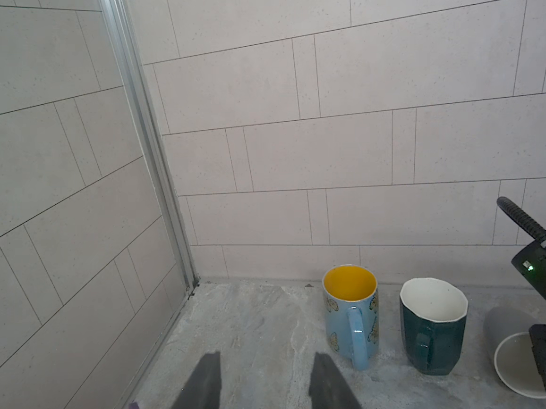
**Question:** How far is it, along the gripper's heading, from the fingertips to the teal mug in metres?
**Answer:** 0.228 m

**Question:** Looking at the image, how far left or right of the fingertips is the teal mug in metres?
**Answer:** 0.225 m right

